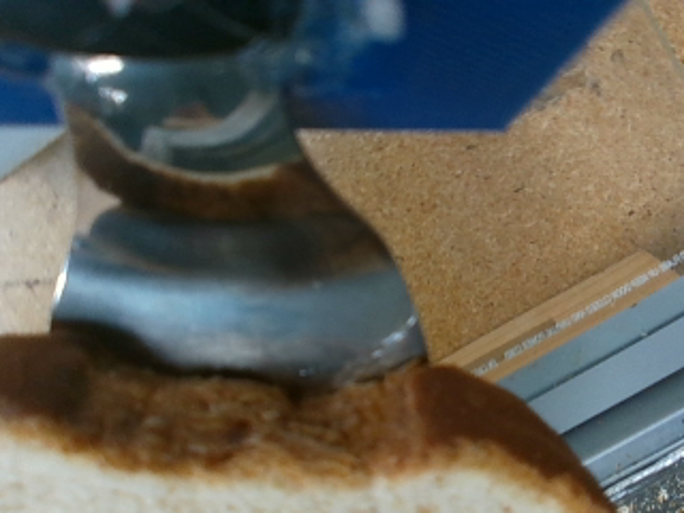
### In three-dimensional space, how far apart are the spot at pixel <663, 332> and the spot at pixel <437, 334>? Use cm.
9 cm

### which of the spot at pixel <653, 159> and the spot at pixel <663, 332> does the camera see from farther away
The spot at pixel <653, 159>

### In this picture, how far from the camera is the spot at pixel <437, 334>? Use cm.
27 cm

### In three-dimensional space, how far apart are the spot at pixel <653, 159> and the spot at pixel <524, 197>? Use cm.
5 cm

